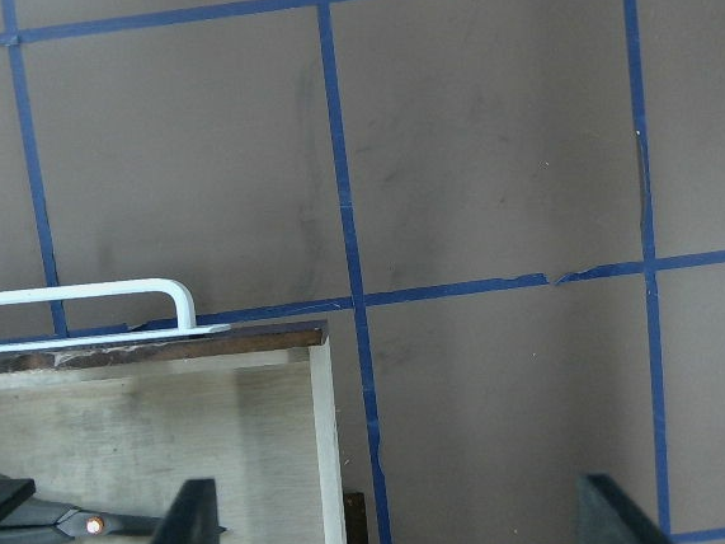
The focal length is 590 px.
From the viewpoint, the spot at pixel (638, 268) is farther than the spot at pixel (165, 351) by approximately 18.3 cm.
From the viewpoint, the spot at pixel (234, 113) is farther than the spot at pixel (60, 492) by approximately 9.9 cm.
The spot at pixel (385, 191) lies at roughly 47.3 cm from the camera.
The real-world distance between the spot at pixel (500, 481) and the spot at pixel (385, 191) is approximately 26.3 cm.
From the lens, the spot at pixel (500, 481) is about 50.1 cm away.
